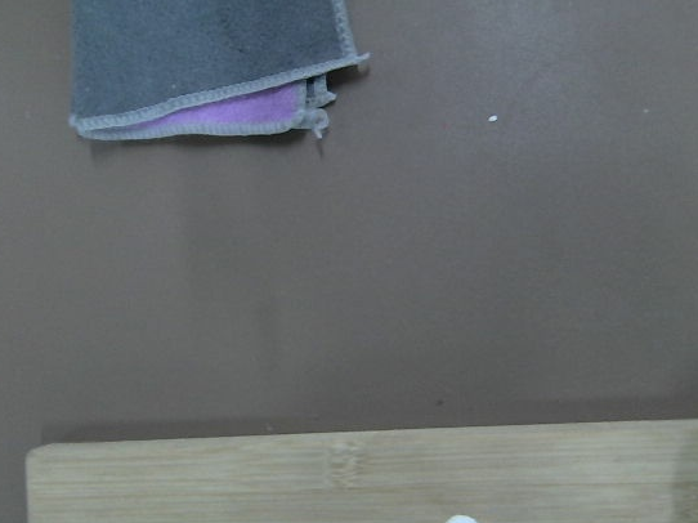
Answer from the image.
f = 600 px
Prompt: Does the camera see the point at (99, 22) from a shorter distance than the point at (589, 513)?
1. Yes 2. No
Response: 2

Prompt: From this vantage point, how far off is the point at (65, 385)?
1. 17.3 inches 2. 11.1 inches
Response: 2

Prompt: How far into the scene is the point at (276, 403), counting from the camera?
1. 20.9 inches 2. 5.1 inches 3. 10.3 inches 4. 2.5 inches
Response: 3

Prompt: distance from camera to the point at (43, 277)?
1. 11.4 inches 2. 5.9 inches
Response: 1

